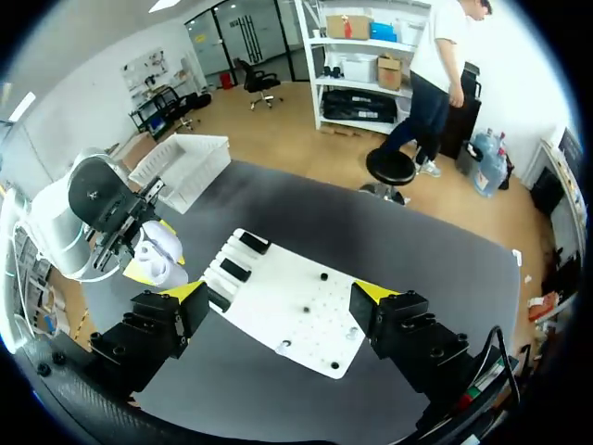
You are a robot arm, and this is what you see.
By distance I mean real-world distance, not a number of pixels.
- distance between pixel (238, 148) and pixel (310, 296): 1.994 meters
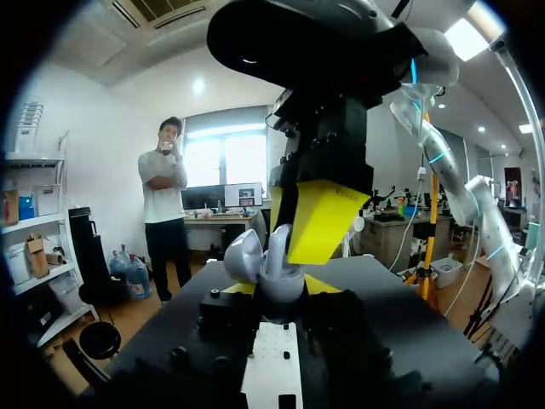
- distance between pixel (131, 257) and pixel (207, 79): 2.365 meters
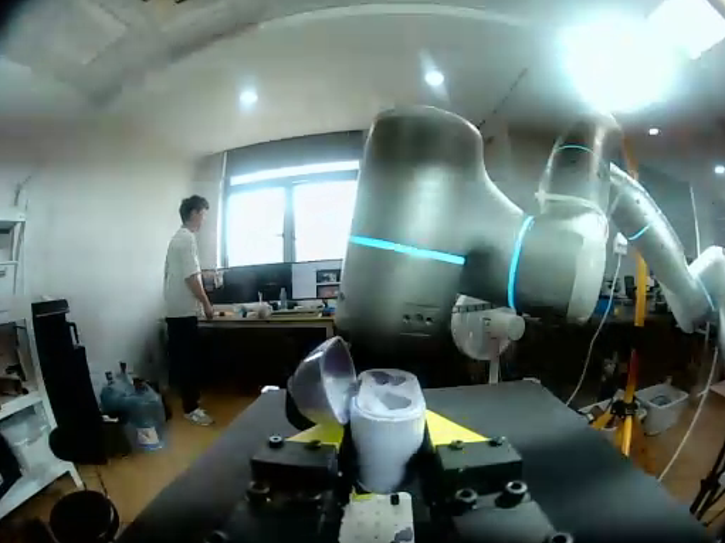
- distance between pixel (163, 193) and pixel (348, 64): 2.118 meters
